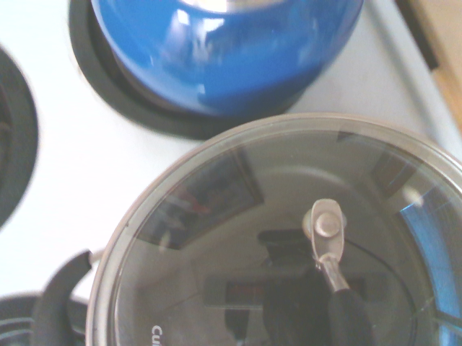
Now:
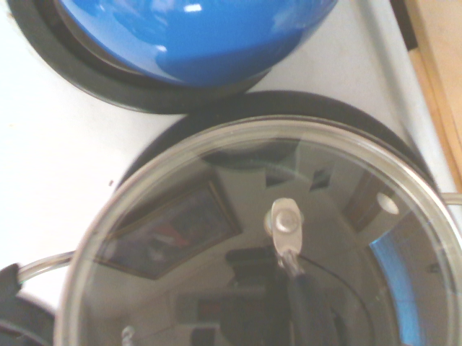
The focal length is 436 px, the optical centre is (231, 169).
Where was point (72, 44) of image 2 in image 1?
[129, 89]
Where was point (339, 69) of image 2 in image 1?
[365, 91]
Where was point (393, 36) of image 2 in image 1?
[414, 57]
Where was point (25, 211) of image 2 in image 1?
[95, 233]
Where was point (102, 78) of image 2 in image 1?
[154, 116]
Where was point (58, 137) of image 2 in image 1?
[120, 168]
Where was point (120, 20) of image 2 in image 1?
[167, 70]
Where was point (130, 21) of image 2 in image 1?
[175, 70]
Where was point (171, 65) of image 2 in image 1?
[210, 101]
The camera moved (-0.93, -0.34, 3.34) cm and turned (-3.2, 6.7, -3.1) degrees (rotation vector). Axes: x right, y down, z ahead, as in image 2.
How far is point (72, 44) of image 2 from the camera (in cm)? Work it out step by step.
Same point in image 1: (129, 89)
Lens distortion: small
Corrected for the turn = (129, 89) rotated by (3.2, -6.7, 3.1) degrees = (77, 53)
Disparity in y = 53 − 44 = 9 px, too small to triangulate
Estimated depth ≈ 25.9 cm
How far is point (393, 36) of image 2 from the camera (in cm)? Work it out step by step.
Same point in image 1: (414, 57)
Lens distortion: small
Corrected for the turn = (414, 57) rotated by (3.2, -6.7, 3.1) degrees = (365, 44)
Disparity in x = 365 − 393 = -28 px
Pixels from centre = 365 − 231 = 134 px
Depth = (focal length × move right − pixels from centre × move ahead) / disparity = (436 × (-0.93) − 134 × 3.34) / (-28) = (-405.48 − 447.56) / (-28) = -853.04 / (-28) = 30.5 cm
